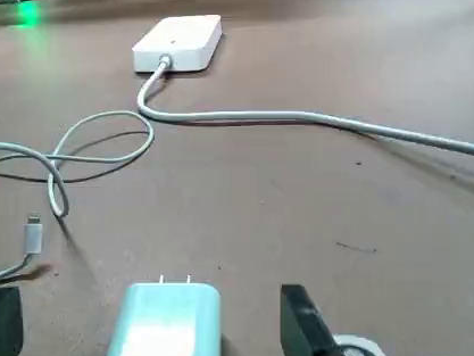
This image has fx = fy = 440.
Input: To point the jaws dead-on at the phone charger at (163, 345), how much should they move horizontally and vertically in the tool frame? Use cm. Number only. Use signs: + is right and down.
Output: [0.3, 2.3]
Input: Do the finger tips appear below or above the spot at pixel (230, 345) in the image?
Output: above
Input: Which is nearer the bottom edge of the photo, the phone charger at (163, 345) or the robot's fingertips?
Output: the phone charger at (163, 345)
